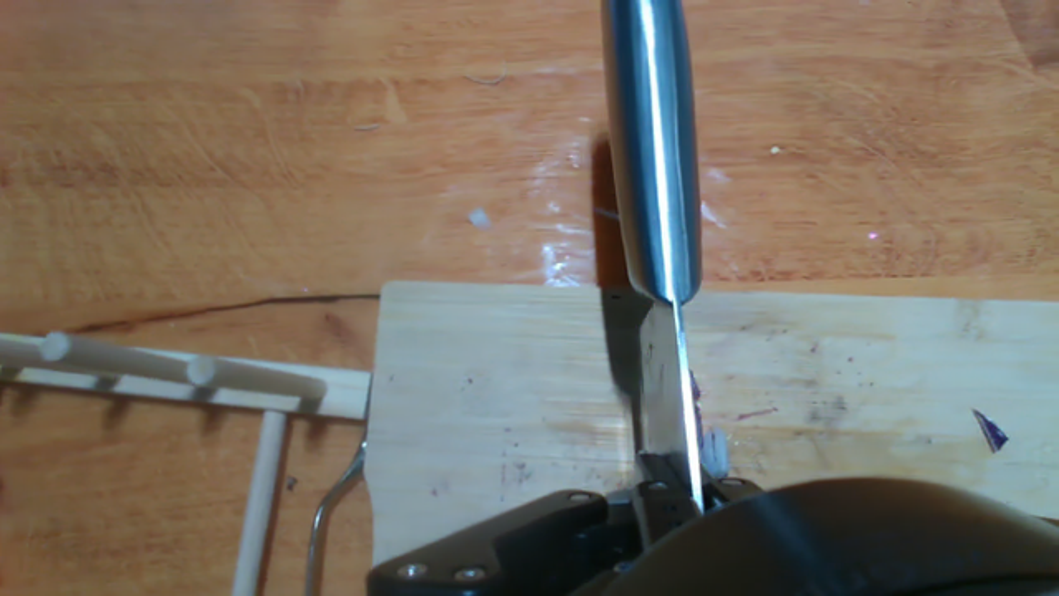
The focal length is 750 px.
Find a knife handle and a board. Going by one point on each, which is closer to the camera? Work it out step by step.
Knife handle: at (646, 33), depth ≈ 18.2 cm
Board: at (848, 379), depth ≈ 29.5 cm
Depths: 18.2 < 29.5
Closer to the camera: knife handle
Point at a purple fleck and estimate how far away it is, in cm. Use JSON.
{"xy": [995, 436], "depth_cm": 28.8}
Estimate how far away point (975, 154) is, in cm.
32.9
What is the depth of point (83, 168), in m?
0.35
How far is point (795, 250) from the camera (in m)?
0.32
